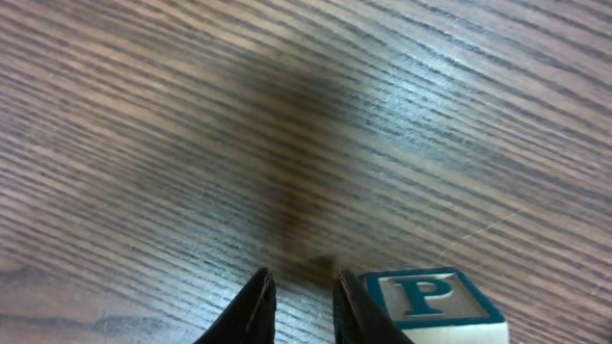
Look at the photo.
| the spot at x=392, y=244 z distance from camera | 0.106 m |
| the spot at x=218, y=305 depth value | 0.111 m |
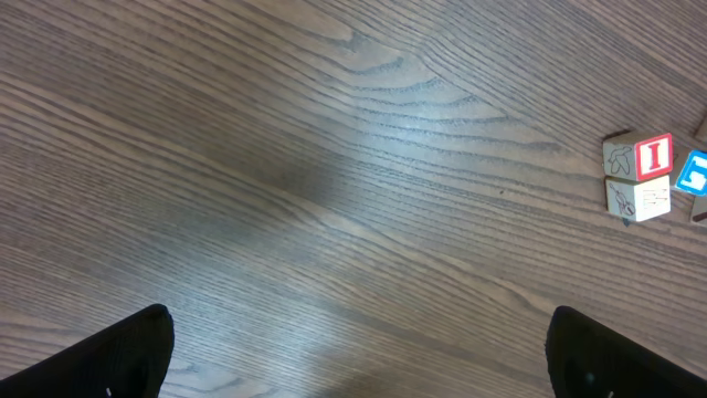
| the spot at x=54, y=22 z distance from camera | 0.221 m |
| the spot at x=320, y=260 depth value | 0.282 m |
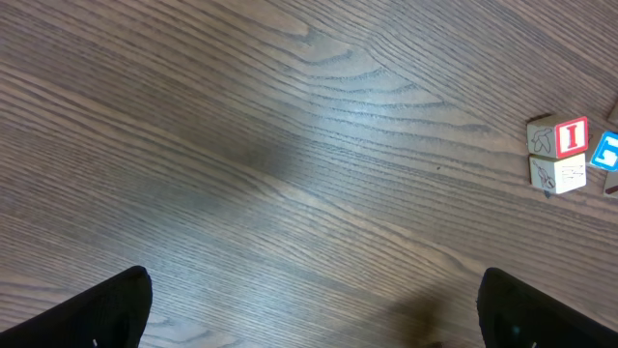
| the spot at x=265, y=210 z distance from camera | 0.276 m |
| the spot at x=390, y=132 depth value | 0.276 m |
